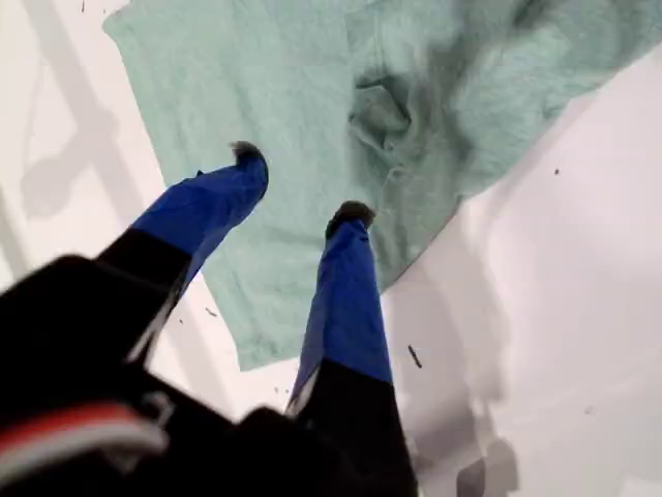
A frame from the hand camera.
Tell me the distance from the viewpoint to the tshirt at (310,136).
=> 31.4 cm
The spot at pixel (625,236) is less than 10 cm from camera, true? (yes/no)
=> No
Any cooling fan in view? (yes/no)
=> No
Find the distance between the spot at pixel (259,275) and the spot at pixel (653,252).
=> 24.0 cm
